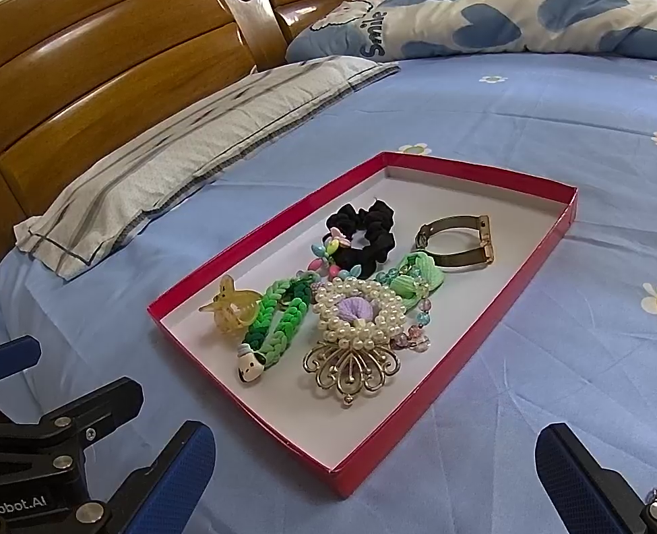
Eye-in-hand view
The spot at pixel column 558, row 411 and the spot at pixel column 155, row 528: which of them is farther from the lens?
spot at pixel column 558, row 411
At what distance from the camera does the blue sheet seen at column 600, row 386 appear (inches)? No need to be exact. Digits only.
7
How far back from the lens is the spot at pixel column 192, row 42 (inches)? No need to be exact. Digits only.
36
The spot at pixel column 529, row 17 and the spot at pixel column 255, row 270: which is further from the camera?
spot at pixel column 529, row 17
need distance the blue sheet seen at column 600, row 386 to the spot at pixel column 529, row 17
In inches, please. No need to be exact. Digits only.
33
